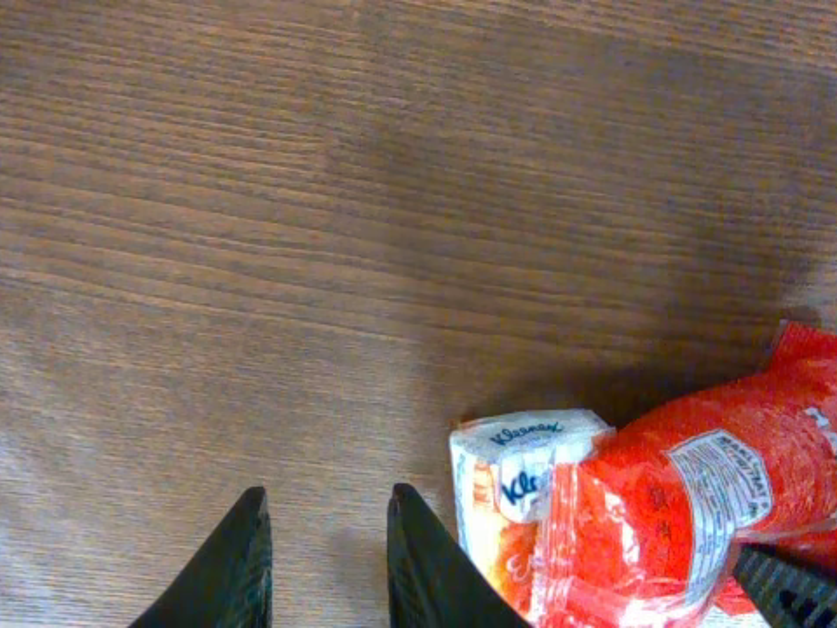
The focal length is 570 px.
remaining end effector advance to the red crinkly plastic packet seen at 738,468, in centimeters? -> Still 5.9 centimeters.
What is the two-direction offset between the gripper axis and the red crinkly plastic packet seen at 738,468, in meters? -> Move the gripper 0.121 meters to the right and 0.042 meters down.
